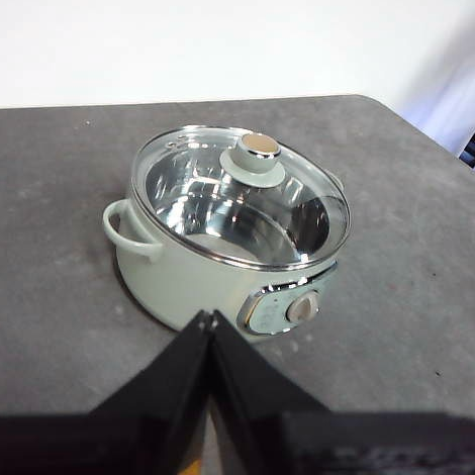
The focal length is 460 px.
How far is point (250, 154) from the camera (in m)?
0.44
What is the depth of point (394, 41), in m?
1.11
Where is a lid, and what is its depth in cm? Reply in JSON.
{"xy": [204, 199], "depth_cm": 57.1}
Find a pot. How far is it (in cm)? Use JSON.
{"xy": [233, 226], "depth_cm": 59.2}
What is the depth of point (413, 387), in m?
0.52
